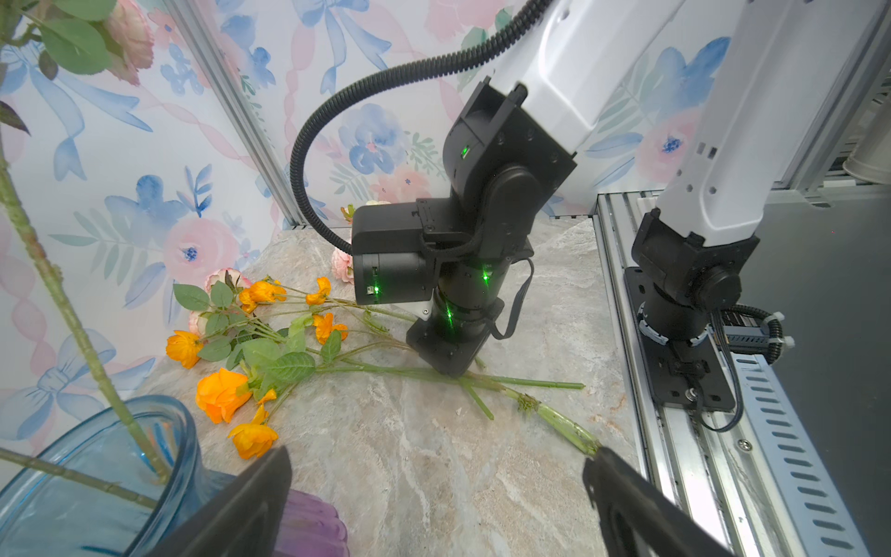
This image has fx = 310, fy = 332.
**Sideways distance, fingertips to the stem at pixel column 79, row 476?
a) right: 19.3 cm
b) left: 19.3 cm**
b) left: 19.3 cm

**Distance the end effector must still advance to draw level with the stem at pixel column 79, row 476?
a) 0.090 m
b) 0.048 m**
b) 0.048 m

